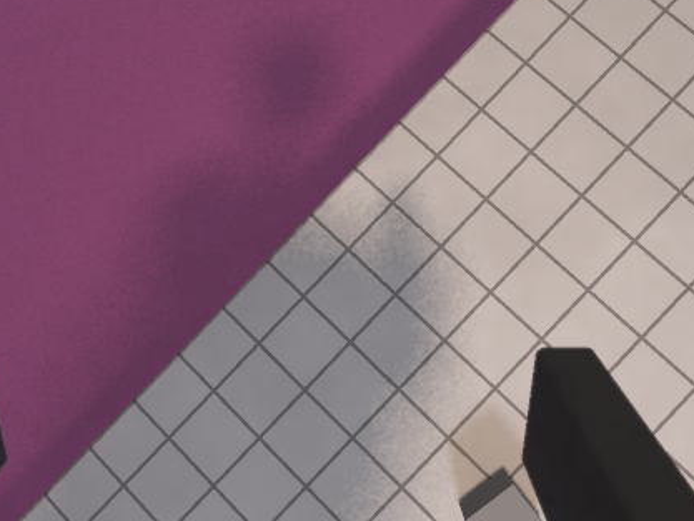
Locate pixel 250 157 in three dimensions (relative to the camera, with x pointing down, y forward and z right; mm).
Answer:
(-201, 1220, -187)

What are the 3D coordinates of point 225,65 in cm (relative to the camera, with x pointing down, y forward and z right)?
(-38.6, 123.9, -24.1)

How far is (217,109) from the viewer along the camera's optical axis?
4.045 feet

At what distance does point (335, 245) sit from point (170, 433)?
133mm

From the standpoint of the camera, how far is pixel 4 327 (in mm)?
1228

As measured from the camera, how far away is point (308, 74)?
4.019ft

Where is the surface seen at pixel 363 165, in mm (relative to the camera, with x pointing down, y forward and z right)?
(-52, 344, 9)

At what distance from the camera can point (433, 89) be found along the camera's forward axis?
13.58 inches

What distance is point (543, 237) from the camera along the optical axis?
0.334 metres

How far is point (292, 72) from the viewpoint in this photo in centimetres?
122.8

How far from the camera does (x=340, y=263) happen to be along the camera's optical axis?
34.1 cm

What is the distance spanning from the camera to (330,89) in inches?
48.01

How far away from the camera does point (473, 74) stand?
344mm
